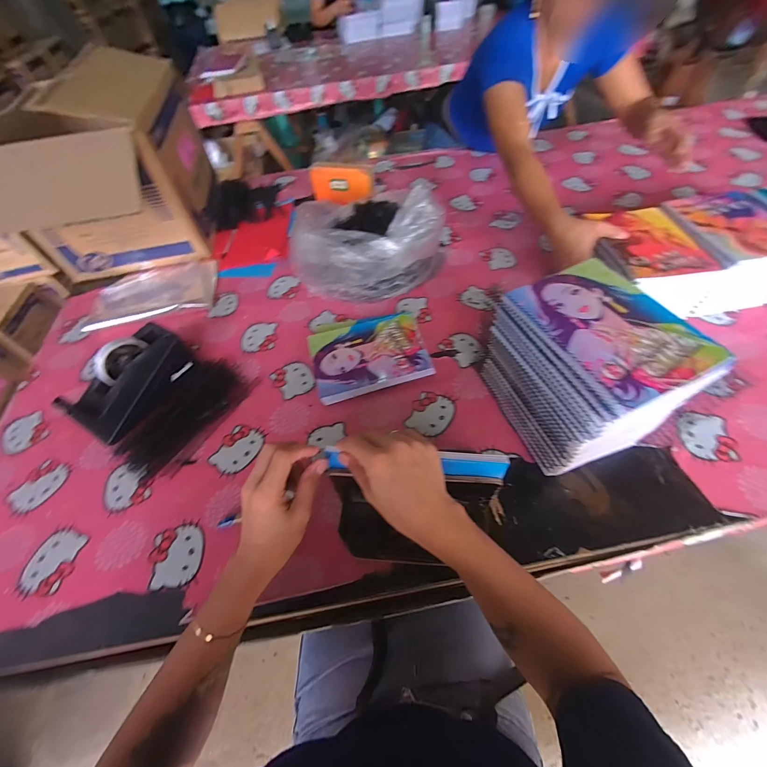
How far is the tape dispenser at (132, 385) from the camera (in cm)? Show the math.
Endpoints: (169, 330), (82, 427)
Actual size ~ 21.9 cm
Apparent size = sqrt((169 - 82)**2 + (427 - 330)**2) = 130 px
Focal length ~ 350 px
Distance from the camera = focal length * actual size / apparent size = 350 * 21.9 / 130 = 59.0 cm
